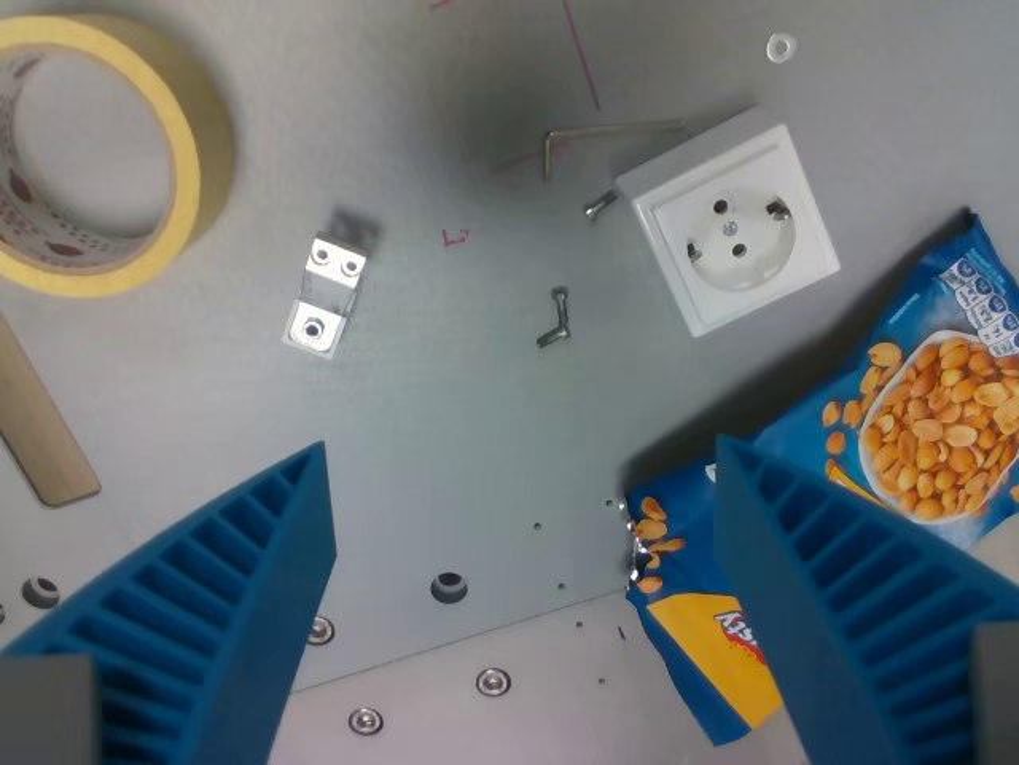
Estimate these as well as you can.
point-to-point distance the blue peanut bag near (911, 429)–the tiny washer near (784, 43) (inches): 7
